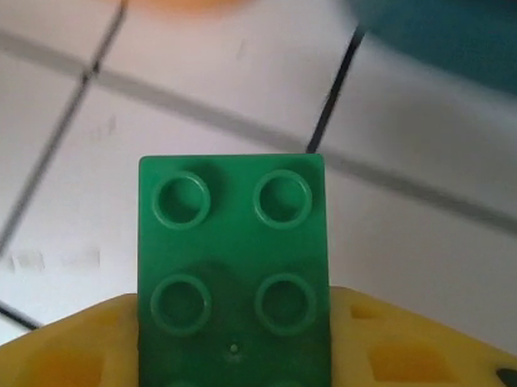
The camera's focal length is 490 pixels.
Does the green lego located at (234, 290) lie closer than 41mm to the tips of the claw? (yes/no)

yes

